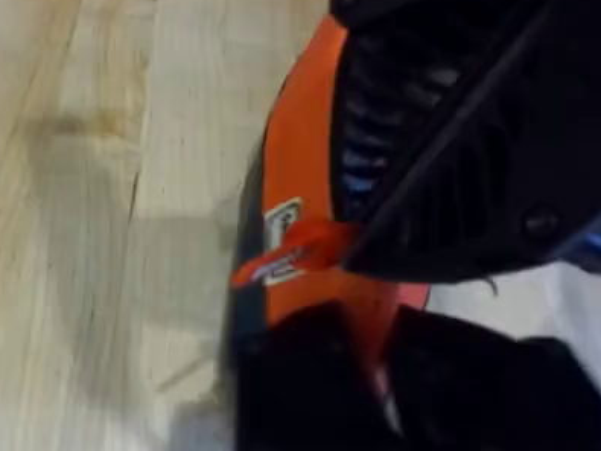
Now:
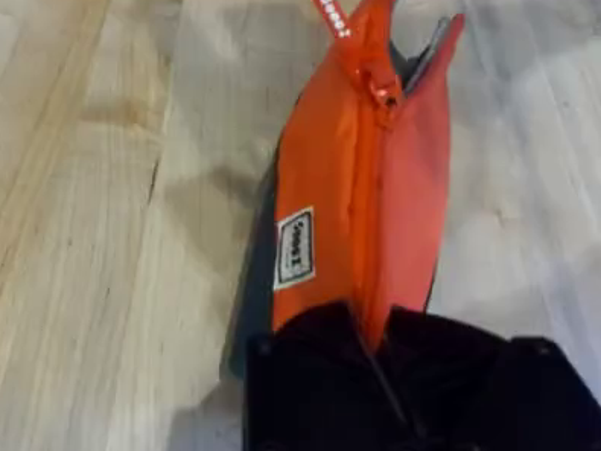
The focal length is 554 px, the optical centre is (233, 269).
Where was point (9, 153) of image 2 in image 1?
out of view
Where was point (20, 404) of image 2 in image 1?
[5, 443]
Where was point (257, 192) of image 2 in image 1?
[244, 199]
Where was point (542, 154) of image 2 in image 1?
hidden
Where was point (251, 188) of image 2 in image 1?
[236, 193]
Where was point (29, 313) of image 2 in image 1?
[10, 345]
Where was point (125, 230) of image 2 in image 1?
[107, 249]
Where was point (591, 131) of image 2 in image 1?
hidden
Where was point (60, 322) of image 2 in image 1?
[43, 352]
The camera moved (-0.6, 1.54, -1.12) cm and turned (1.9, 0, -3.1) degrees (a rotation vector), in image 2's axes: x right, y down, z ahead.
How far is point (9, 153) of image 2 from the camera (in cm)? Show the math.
Match in image 1: out of view, so can't triangulate
Estimated depth: about 28.5 cm
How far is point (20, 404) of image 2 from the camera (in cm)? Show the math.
Match in image 1: (5, 443)
Lens distortion: small
Without the rotation = (5, 443) rotated by (-1.9, 0, 3.1) degrees = (-7, 451)
Parallax in y = 451 - 404 = 47 px
Pixels from centre = 451 - 269 = 182 px
Depth = (focal length * move down - pixels from centre * move ahead) / parallax = (554 * 1.54 - 182 * (-1.12)) / 47 = (853.16 - (-203.84)) / 47 = 1057 / 47 = 22.5 cm
